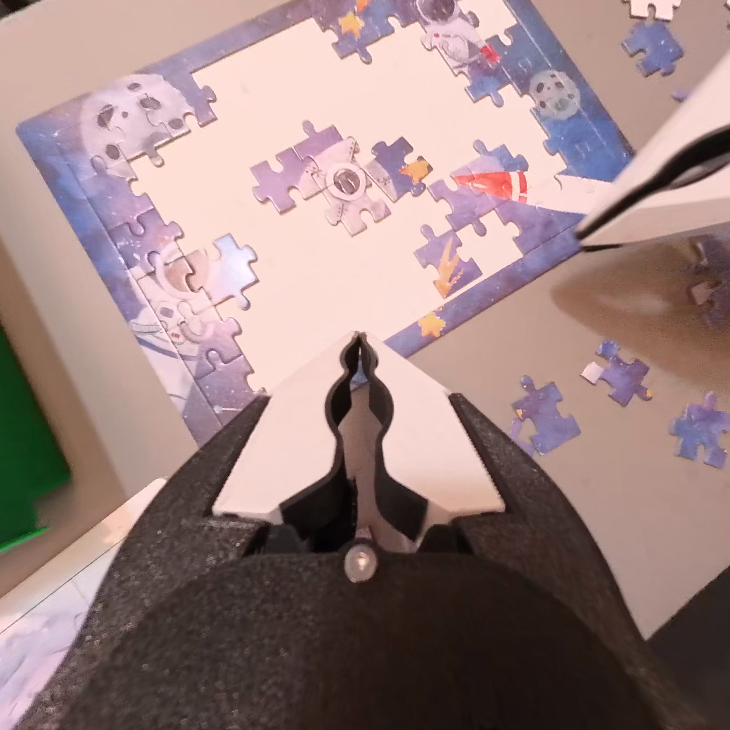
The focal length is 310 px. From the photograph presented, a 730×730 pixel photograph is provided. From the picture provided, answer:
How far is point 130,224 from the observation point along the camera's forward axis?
0.167 metres

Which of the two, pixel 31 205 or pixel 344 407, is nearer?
pixel 344 407

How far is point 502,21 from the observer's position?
19.2cm

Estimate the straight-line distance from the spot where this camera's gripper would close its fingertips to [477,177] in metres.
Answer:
0.121

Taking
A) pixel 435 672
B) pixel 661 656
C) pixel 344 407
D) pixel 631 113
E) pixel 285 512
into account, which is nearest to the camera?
pixel 435 672

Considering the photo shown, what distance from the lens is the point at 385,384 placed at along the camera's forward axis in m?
0.101

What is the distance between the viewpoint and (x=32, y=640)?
14.4 centimetres

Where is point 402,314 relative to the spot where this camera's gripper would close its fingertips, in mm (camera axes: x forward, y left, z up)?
(19, -21, 14)

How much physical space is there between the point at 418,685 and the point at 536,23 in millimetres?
315

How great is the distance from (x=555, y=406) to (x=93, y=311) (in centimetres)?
25.4

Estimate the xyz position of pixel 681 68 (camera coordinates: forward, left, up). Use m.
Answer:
(0.196, -0.203, 0.190)

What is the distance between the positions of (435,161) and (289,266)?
0.352 feet

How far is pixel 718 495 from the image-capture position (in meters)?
0.171

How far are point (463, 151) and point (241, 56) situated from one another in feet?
0.465

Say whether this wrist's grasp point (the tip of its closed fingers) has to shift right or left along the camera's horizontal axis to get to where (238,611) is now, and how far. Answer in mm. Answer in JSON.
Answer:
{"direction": "left", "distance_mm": 19}

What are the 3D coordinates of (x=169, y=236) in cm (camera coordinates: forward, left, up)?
(16.7, 10.6, 7.0)

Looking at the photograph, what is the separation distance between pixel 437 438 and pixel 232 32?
0.838 ft

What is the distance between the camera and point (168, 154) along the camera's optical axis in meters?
0.172

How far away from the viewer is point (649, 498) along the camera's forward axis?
169 mm

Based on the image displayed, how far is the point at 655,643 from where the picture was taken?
0.515 feet

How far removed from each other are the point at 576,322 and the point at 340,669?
19.6 centimetres

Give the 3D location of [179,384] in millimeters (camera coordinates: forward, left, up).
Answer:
(160, 97, -10)

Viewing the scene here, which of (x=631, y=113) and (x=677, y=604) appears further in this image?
(x=631, y=113)

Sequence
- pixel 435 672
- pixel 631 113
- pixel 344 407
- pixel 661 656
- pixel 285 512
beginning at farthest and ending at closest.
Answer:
1. pixel 631 113
2. pixel 661 656
3. pixel 344 407
4. pixel 285 512
5. pixel 435 672

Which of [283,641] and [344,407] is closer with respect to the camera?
[283,641]

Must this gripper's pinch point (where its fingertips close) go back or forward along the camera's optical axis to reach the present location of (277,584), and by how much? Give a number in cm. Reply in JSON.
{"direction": "back", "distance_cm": 10.4}

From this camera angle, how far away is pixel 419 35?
0.619 ft
